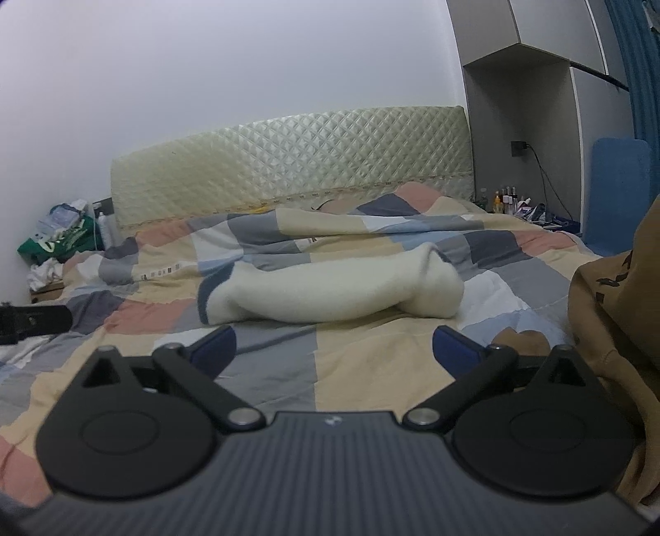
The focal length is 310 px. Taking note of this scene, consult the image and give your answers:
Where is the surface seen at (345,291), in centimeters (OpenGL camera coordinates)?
(1.7, -5.1, -45.4)

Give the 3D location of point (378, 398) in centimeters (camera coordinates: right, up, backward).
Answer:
(5.4, -17.2, -34.3)

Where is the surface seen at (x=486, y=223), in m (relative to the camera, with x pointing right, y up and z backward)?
(0.464, 0.104, -0.854)

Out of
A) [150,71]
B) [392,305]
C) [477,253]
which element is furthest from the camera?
[150,71]

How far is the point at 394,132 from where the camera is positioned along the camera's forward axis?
1308 mm

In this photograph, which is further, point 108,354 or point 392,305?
point 392,305

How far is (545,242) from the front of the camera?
28.82 inches

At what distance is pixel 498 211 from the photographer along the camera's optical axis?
4.549 ft

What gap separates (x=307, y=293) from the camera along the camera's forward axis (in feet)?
1.571

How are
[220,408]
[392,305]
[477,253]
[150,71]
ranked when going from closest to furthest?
1. [220,408]
2. [392,305]
3. [477,253]
4. [150,71]

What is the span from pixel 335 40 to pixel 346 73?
0.198 m

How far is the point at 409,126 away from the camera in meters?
1.309

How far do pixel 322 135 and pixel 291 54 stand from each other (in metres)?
0.482

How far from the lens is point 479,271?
0.671 metres

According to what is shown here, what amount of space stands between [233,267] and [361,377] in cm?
33.8

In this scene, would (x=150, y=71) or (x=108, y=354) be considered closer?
(x=108, y=354)

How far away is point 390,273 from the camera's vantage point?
43.6 centimetres

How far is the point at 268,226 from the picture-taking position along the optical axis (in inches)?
36.27

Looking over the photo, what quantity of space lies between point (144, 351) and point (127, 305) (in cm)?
35.1

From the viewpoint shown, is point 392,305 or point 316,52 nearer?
point 392,305

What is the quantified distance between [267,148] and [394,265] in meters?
1.030

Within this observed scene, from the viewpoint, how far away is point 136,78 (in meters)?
1.144

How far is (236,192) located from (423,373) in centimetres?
115.9
